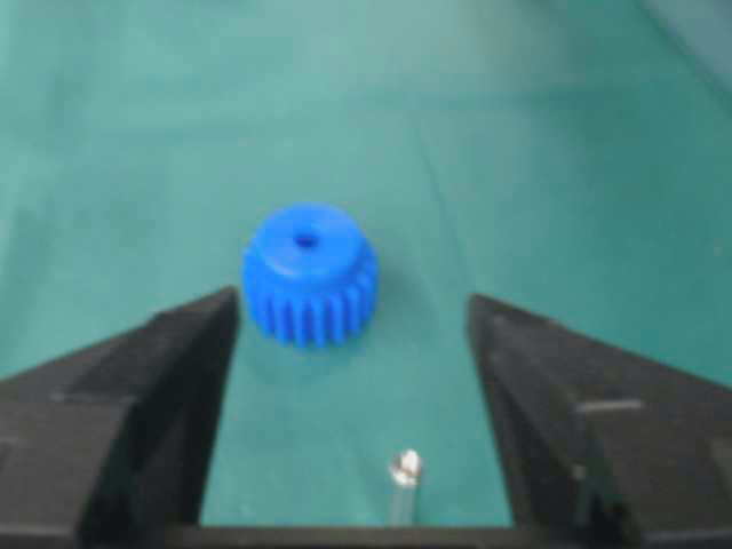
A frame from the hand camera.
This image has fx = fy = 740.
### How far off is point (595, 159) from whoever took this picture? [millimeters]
Roughly 461 millimeters from the viewpoint.

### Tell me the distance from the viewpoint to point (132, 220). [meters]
It's 0.418 meters away.

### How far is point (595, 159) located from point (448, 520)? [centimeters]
Close to 26.1 centimeters.

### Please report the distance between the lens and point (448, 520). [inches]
I'd say 11.8 inches.

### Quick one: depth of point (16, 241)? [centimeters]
Point (16, 241) sits about 40.5 centimeters away.

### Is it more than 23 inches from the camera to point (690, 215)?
nope

